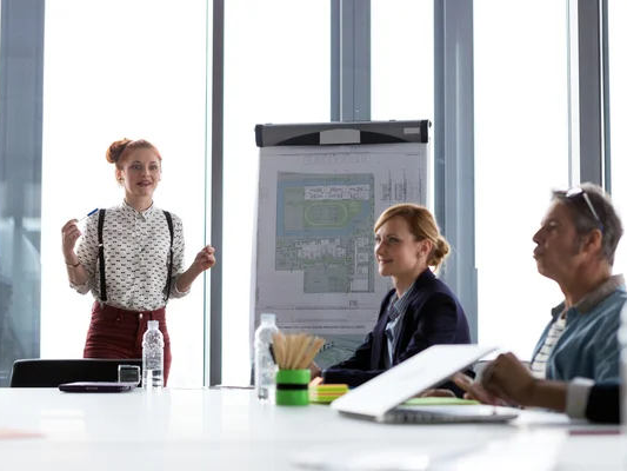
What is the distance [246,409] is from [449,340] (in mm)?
1279

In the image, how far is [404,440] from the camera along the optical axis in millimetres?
1410

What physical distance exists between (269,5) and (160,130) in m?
0.93

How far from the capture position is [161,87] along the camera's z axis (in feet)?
16.8

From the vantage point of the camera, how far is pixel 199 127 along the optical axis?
517 cm

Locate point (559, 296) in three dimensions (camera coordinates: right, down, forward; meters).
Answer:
(1.34, 0.33, 5.13)

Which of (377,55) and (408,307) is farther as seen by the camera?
(377,55)

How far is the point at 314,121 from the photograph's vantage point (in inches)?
191

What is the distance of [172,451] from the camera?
133cm

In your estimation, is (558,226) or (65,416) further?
(558,226)

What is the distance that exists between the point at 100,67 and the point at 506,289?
253cm

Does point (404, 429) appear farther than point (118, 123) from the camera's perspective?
No

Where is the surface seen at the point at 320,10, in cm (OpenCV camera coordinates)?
(4, -126, 526)

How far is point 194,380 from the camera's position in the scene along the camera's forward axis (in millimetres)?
5157

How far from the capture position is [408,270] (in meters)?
3.51

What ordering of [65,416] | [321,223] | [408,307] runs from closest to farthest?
[65,416]
[408,307]
[321,223]

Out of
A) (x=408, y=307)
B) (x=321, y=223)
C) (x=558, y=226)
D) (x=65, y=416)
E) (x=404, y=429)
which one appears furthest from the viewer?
(x=321, y=223)

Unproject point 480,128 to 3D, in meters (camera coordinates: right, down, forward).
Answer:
(0.92, -0.59, 5.19)

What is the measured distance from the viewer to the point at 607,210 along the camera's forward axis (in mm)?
2468

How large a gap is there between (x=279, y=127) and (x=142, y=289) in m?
1.03

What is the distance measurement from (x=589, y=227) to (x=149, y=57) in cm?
324

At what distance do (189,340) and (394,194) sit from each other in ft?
4.83

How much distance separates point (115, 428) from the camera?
166 centimetres
